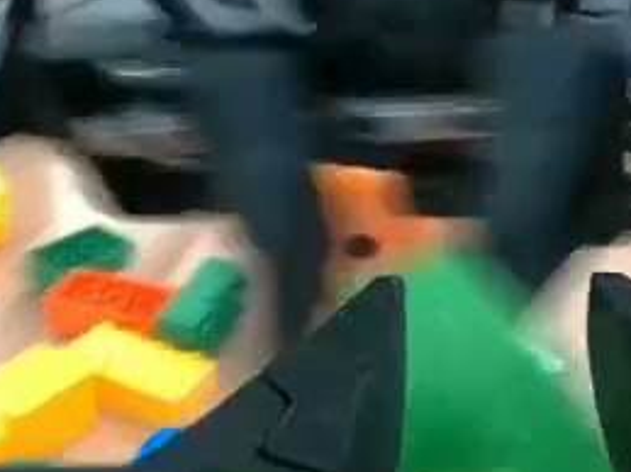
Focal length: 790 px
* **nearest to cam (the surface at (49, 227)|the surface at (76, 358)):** The surface at (76, 358)
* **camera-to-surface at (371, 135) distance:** 18.8 cm
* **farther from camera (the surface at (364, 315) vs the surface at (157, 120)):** The surface at (157, 120)
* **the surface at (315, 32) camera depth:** 18.9 cm
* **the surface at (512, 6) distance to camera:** 17.7 cm
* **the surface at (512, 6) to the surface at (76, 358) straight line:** 26.7 cm
